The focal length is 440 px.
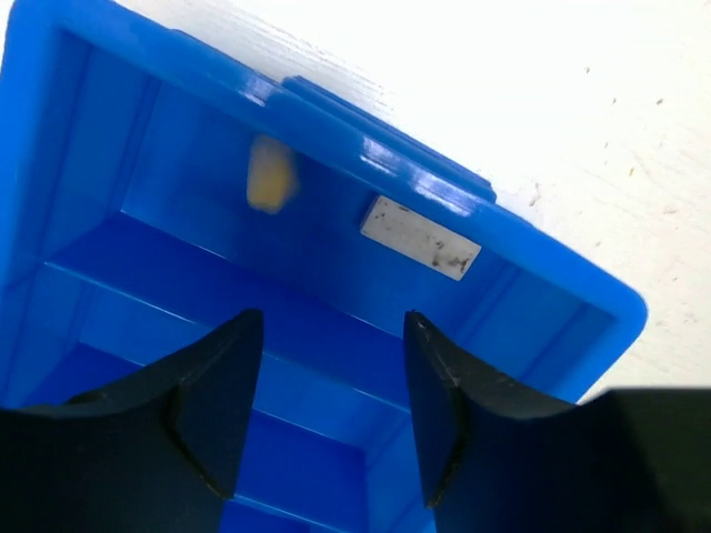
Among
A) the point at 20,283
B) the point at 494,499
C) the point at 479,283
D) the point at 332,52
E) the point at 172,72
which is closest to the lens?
the point at 494,499

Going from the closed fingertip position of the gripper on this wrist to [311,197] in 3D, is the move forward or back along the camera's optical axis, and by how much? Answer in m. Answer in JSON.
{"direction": "forward", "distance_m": 0.054}

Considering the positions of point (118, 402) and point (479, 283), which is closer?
point (118, 402)

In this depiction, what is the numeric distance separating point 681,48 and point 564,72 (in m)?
0.048

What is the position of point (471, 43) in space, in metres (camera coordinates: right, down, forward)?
(0.052, -0.094, 0.180)

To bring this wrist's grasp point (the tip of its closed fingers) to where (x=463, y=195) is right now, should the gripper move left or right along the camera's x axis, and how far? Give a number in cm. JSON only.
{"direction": "right", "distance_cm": 3.9}

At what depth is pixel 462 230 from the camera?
130 millimetres

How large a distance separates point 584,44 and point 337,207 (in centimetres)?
12.5

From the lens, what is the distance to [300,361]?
0.180 metres

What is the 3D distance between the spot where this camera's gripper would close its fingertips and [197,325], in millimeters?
57

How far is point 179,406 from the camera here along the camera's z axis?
2.82 inches

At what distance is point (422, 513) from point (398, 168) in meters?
0.085

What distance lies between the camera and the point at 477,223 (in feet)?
0.421

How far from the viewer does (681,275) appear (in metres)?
0.227

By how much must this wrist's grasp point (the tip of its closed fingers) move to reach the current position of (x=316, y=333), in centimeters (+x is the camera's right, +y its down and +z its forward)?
(-0.9, 1.2, 5.3)

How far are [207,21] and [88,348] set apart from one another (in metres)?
0.177

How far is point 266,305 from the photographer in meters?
0.201

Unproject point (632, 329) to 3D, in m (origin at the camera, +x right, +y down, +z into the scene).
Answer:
(0.092, 0.019, 0.140)

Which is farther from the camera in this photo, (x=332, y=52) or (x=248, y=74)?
(x=332, y=52)

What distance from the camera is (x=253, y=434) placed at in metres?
0.240

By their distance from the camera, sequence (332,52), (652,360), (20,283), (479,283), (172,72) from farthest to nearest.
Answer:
(652,360) > (479,283) > (332,52) > (20,283) > (172,72)

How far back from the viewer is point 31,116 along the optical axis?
11.5cm

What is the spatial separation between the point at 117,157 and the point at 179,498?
0.146m

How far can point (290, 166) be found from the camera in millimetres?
184

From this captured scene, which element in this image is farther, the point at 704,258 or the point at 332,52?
the point at 704,258

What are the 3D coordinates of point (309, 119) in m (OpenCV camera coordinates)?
(-0.010, -0.040, 0.115)
